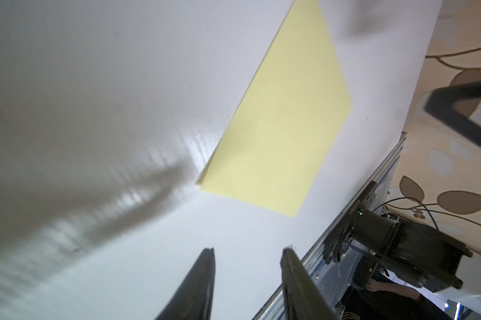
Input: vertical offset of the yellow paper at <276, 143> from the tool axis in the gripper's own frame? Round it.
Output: 0.03 metres up.
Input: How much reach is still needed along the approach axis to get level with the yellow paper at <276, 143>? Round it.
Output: 0.07 metres.
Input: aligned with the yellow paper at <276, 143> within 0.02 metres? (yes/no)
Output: No.
